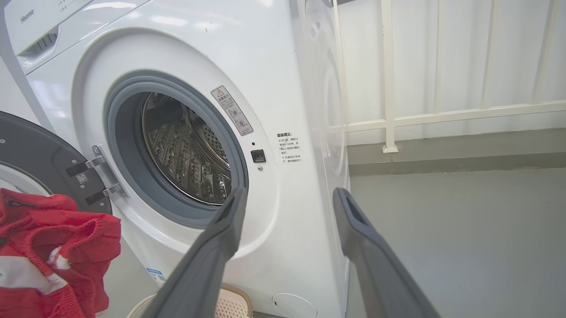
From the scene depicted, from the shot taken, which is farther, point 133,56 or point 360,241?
point 133,56

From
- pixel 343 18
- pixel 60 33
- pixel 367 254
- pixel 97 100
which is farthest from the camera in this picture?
pixel 343 18

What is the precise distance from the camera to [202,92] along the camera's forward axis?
0.33 meters

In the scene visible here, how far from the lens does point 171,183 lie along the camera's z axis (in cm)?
56.2

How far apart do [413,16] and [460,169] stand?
0.64 meters

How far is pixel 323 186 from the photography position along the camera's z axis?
0.33m

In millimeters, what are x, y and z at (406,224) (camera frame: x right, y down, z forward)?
(413, 221, 722)

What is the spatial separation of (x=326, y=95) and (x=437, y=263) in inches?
21.80

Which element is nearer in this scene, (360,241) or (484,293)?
(360,241)

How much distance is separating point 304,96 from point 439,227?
68.5 centimetres

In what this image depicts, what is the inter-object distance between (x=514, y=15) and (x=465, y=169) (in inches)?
22.80

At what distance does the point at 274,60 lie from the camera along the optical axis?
10.04 inches

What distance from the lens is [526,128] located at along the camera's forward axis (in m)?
0.90

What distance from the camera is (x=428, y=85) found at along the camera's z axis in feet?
2.91

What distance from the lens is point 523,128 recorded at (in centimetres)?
90.7

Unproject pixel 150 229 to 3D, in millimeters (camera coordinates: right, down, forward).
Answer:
(-325, 175, 530)

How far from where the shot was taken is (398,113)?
0.97 m
